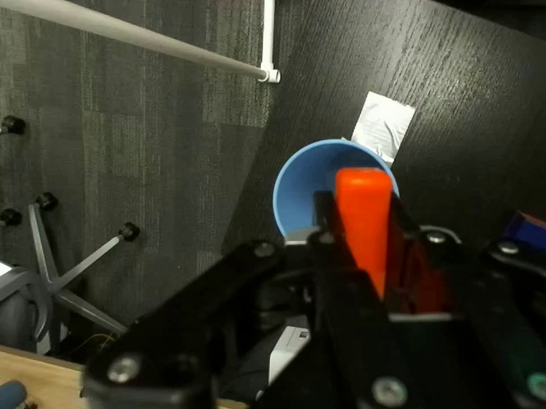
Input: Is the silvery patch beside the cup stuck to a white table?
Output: No, the table is black.
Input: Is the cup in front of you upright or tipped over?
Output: Upright.
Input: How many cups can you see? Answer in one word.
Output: One
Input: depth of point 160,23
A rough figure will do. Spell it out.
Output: One thousand five hundred two millimetres.
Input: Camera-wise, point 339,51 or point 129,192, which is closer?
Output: Point 339,51.
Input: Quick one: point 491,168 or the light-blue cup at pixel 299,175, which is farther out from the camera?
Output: Point 491,168.
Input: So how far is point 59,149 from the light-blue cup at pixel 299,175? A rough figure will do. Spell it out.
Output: One thousand seven hundred twenty-four millimetres.
